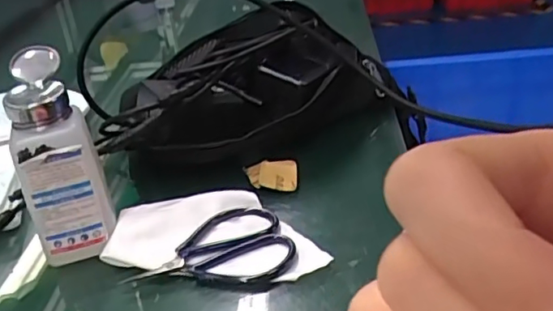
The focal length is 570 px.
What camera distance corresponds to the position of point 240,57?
1.738ft

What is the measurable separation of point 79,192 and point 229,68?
0.677 feet

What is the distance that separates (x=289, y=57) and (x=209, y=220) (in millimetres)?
200

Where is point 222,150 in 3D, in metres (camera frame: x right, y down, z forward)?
(-0.045, -0.004, 0.473)

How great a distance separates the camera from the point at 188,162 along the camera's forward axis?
475 mm

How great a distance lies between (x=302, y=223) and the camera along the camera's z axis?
42.9cm

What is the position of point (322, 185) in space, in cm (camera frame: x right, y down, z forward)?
(3.9, 2.5, 48.9)

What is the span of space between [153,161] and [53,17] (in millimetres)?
840

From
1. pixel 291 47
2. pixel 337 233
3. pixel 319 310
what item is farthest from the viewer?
pixel 291 47

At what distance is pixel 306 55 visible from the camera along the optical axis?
1.807ft

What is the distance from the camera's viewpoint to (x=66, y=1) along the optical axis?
3.648 feet

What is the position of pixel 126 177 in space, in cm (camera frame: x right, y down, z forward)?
(-14.7, 2.2, 55.5)

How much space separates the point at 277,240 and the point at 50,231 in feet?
0.522

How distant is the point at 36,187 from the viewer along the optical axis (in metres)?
0.373

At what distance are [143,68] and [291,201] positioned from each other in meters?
1.139

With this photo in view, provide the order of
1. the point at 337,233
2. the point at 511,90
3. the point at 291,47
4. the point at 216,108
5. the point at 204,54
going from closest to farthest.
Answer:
the point at 337,233 → the point at 216,108 → the point at 291,47 → the point at 204,54 → the point at 511,90

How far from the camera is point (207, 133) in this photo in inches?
19.50

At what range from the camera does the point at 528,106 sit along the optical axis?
82.1 cm

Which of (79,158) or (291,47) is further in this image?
(291,47)

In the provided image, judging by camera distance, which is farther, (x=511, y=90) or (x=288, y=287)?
(x=511, y=90)

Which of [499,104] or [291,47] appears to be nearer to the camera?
[291,47]

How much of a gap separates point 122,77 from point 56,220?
1.146 meters

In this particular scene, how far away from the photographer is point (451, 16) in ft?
9.097
